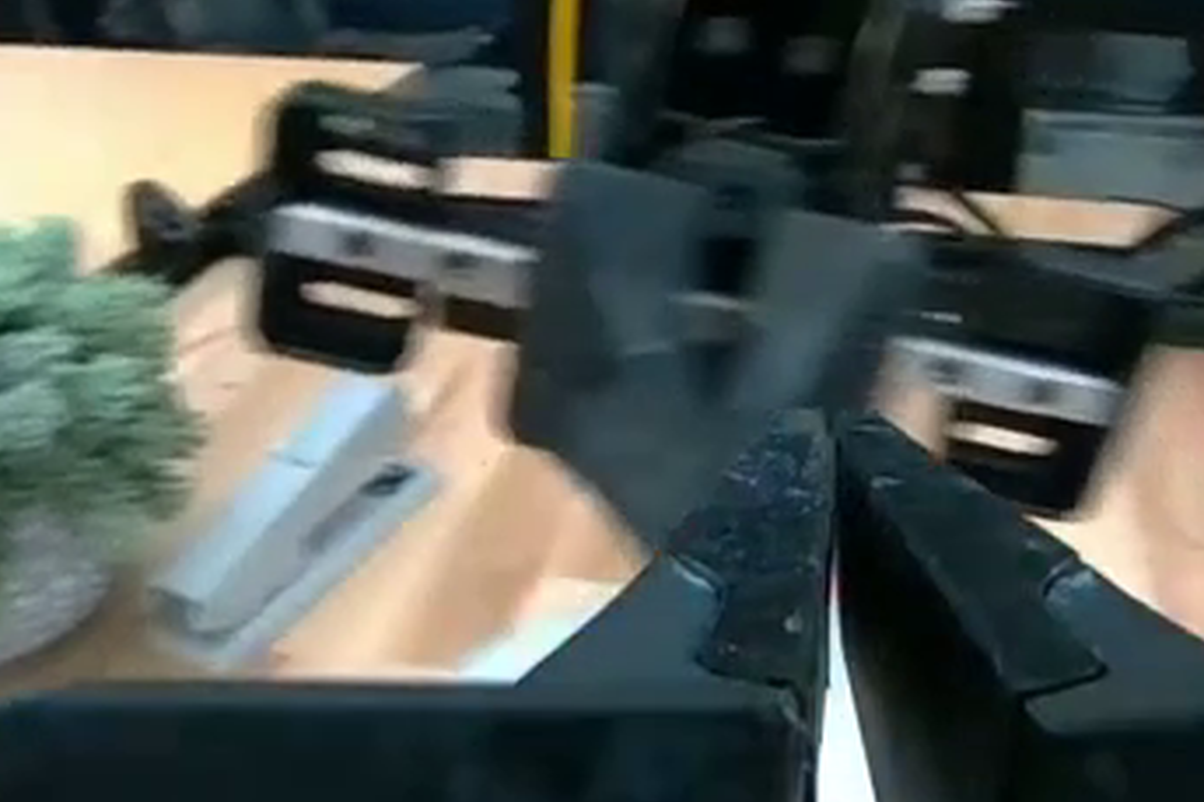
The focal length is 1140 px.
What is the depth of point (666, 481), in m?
0.161
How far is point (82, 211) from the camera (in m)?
0.719
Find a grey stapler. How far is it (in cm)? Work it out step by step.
Location: (337, 488)
Opposite edges: (185, 655), (407, 412)
Apparent size = √((407 - 185)² + (655 - 412)²) = 329 px
Actual size ≈ 11.4 cm
Depth = focal length · actual size / apparent size = 1140 · 11.4 / 329 = 39.5 cm
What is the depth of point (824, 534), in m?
0.079
